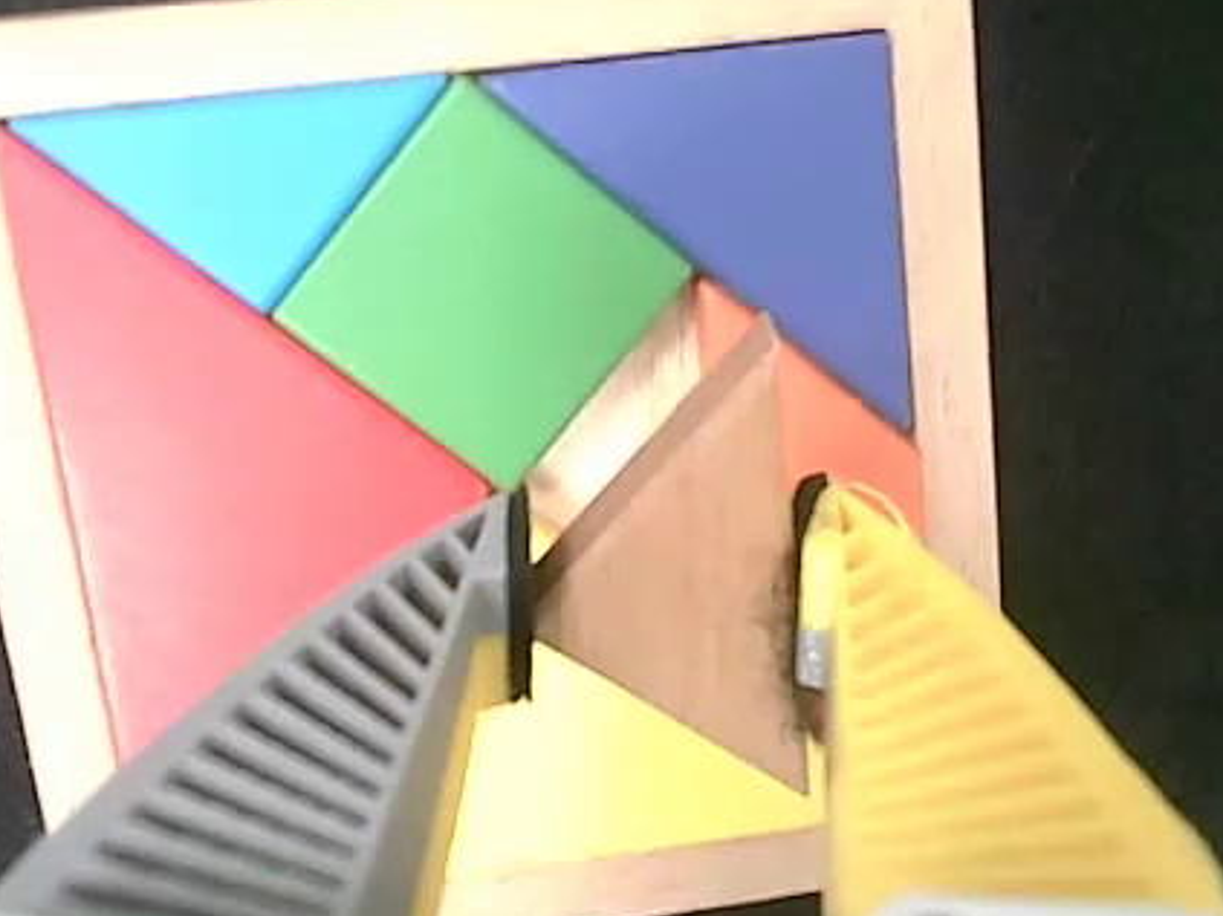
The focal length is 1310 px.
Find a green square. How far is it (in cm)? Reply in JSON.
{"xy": [481, 273], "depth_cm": 15.7}
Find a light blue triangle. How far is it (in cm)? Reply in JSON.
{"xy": [241, 180], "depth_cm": 15.1}
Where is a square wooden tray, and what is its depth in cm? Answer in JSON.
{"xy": [429, 21], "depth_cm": 15.2}
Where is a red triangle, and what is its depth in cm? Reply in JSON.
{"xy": [212, 484], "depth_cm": 15.7}
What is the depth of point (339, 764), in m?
0.093
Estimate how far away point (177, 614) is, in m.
0.160
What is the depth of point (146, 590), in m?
0.158
